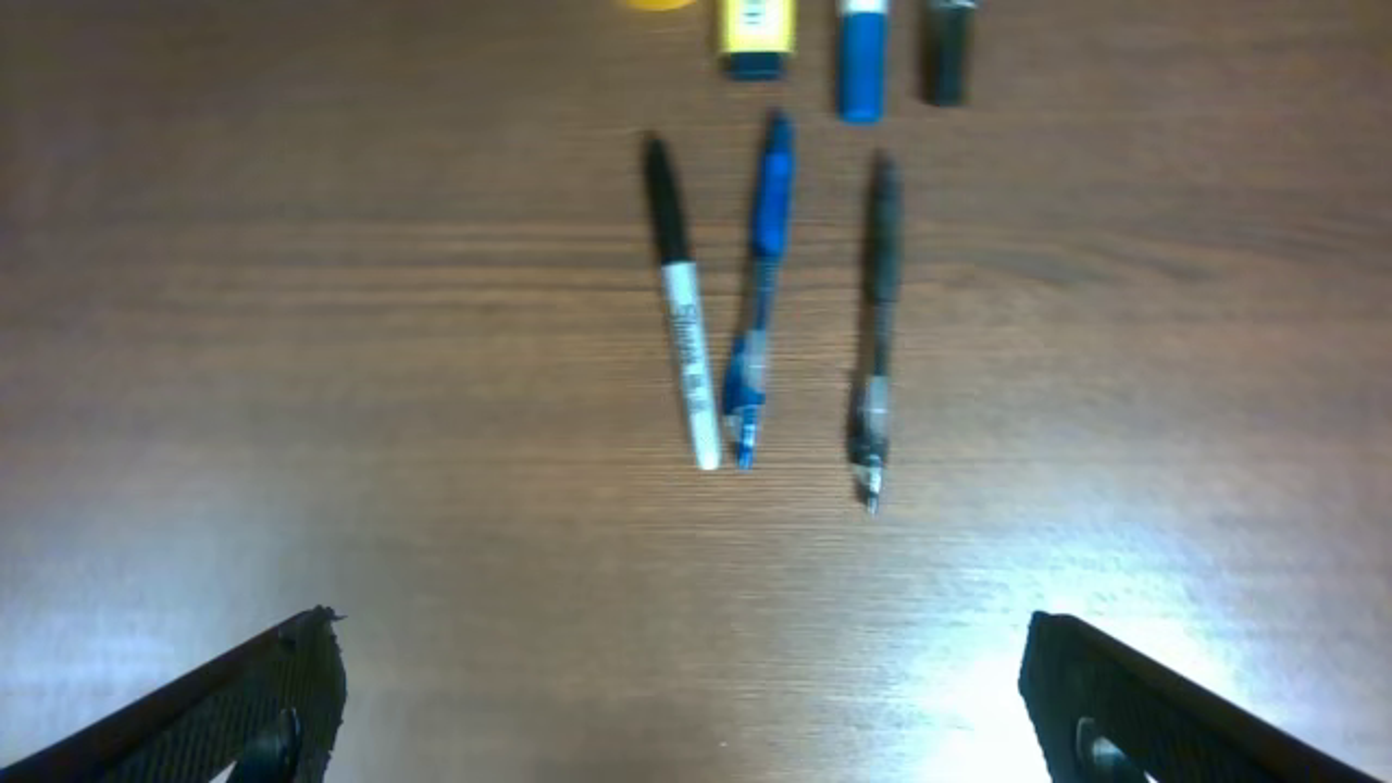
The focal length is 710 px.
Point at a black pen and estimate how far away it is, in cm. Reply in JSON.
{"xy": [668, 227], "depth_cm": 28.9}
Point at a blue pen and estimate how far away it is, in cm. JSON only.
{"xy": [747, 377], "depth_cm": 29.5}
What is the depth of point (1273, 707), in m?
0.301
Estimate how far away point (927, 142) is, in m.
0.288
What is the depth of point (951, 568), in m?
0.304
